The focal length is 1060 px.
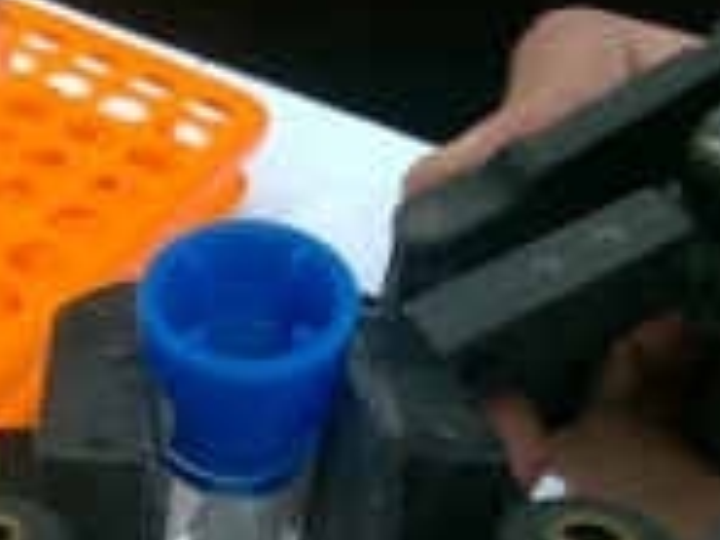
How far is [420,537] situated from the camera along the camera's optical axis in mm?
80

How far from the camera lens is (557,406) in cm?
18.3

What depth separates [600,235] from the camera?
155 millimetres

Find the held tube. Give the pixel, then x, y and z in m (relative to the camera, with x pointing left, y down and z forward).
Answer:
(231,508), at (0.012, 0.022, 0.096)

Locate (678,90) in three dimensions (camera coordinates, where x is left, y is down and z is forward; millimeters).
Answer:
(-43, -25, 166)

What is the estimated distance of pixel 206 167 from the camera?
32.9 cm

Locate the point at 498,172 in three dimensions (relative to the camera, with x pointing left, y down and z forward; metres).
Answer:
(-0.019, -0.014, 0.164)

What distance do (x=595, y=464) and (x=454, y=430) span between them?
12.7cm

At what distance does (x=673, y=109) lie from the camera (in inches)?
6.54

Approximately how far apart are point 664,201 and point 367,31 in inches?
37.99

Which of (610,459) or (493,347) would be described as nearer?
(493,347)

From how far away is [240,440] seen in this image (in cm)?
9.1

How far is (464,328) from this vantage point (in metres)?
0.147

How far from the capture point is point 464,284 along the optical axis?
153mm

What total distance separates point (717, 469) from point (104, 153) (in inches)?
7.64

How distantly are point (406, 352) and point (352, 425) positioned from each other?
1.0 cm
